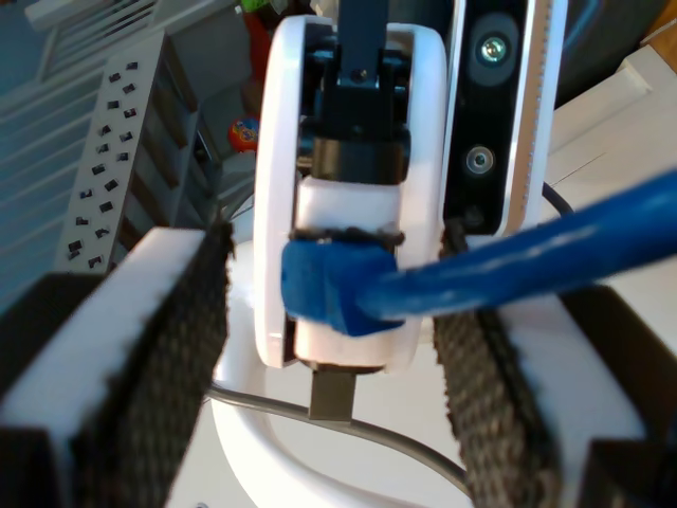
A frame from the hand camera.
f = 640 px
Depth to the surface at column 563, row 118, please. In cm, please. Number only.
184

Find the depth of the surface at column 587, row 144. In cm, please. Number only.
180

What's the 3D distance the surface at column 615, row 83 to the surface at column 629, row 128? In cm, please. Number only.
16

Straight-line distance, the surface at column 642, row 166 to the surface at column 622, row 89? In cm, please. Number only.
27

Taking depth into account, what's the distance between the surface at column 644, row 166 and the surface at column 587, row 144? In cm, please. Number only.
16

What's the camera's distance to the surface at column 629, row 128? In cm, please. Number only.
183

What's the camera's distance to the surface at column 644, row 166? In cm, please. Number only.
177

